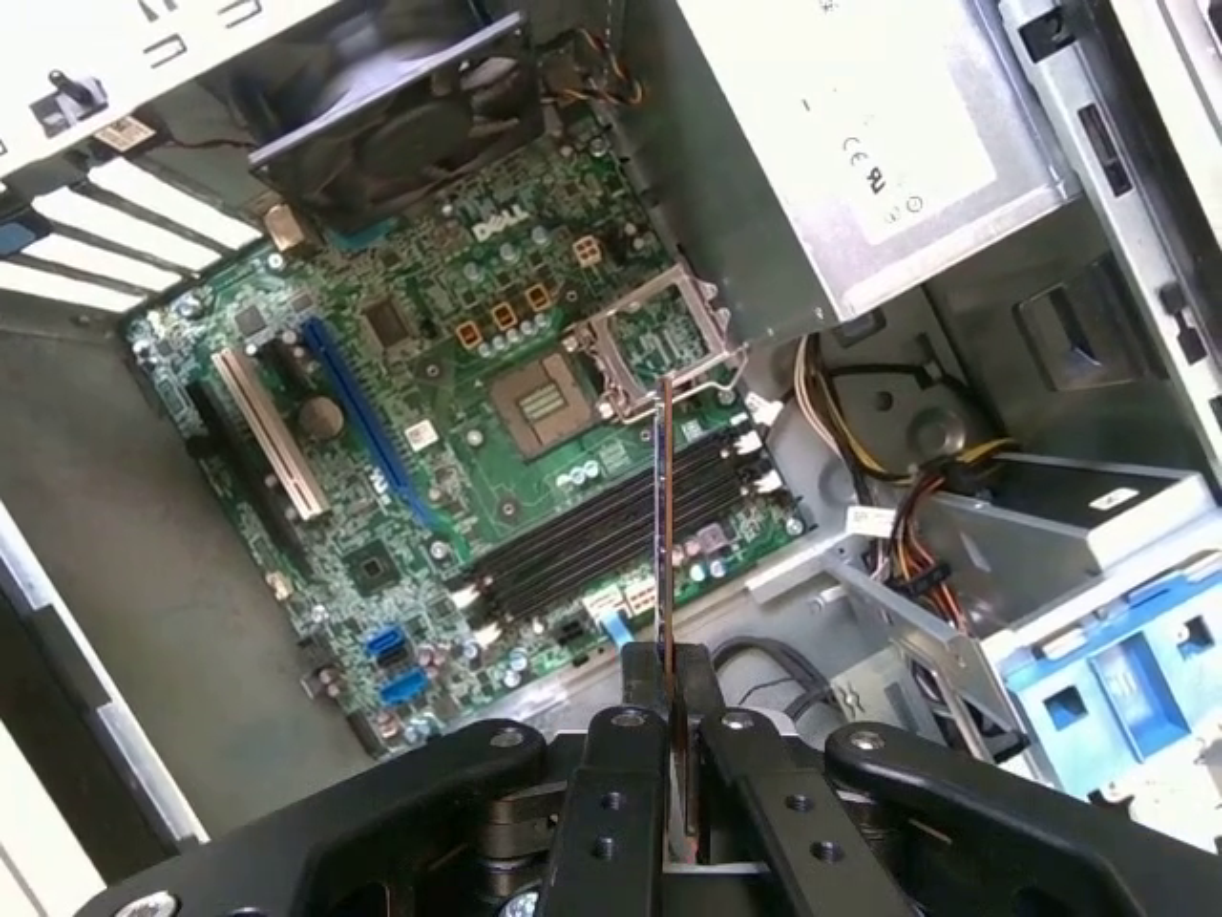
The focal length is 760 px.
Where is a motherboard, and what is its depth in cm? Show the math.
Position in the image: (409, 405)
Opposite edges: (248, 544), (715, 303)
Size in the image = sqrt((715 - 248)**2 + (544 - 303)**2) = 526 px
Real size ~ 24.8 cm
Distance from the camera = focal length * real size / size in the image = 760 * 24.8 / 526 = 35.8 cm
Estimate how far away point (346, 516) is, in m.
0.363
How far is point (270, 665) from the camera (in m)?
0.335
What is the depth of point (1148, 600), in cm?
22.8
